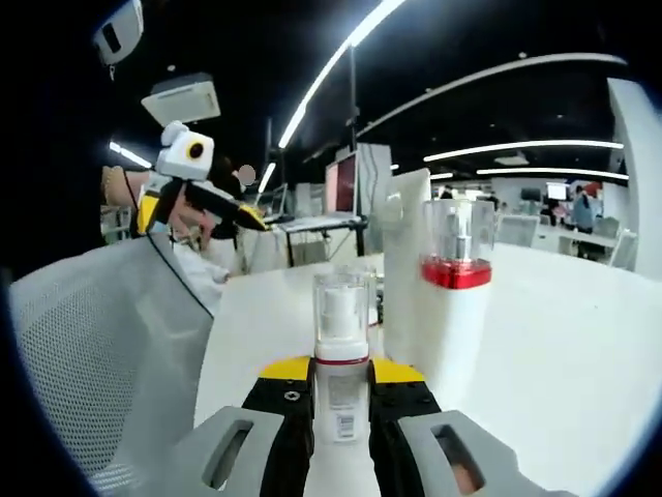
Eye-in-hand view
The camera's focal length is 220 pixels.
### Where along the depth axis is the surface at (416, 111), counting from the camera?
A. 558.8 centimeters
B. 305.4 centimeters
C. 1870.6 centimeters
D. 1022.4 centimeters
B.

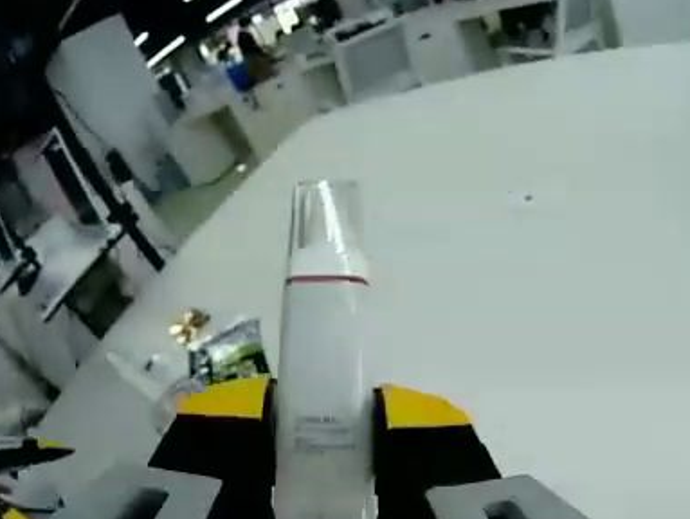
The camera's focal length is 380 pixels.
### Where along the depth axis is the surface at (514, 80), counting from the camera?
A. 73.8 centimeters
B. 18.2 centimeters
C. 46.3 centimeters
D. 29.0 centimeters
A.

